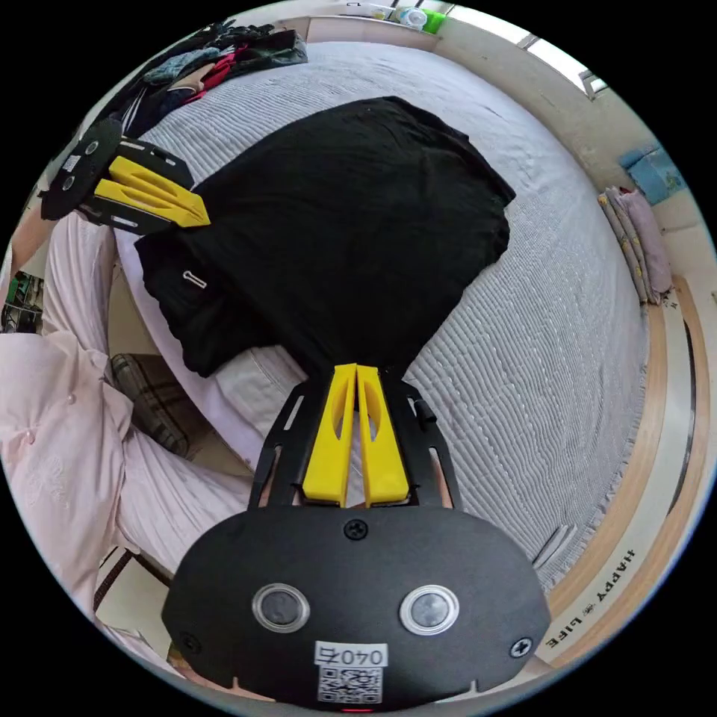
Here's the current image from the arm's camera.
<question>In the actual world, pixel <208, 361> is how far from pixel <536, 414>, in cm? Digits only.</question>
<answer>40.4</answer>
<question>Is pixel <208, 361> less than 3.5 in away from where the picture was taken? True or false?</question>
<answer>false</answer>
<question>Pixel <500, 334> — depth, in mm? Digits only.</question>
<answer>215</answer>
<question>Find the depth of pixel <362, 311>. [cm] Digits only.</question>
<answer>17.7</answer>
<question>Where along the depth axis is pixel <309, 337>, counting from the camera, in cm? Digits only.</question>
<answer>17.0</answer>
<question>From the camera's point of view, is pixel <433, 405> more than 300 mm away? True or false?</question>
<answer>false</answer>
